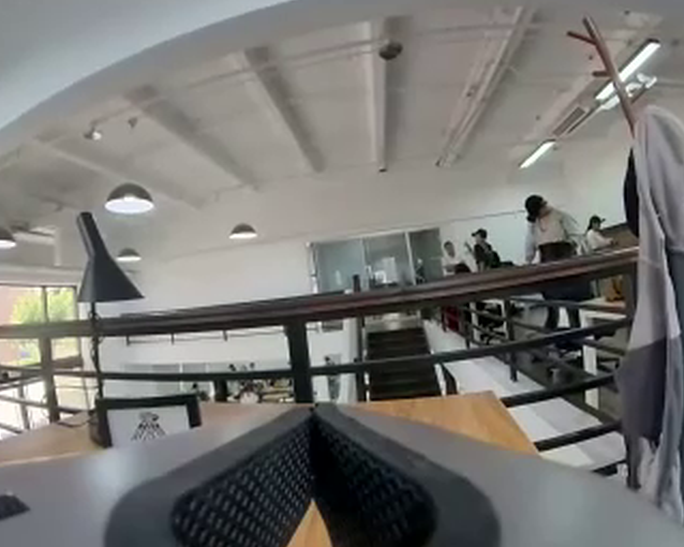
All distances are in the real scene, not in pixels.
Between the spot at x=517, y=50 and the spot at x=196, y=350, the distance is 6.71m.
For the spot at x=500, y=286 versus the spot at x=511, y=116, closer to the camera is the spot at x=500, y=286.
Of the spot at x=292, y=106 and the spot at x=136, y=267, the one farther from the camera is the spot at x=136, y=267.
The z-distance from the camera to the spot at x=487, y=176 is 5.76m.
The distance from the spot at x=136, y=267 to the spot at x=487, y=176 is 7.28m.
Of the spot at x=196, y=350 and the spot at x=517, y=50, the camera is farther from the spot at x=196, y=350.
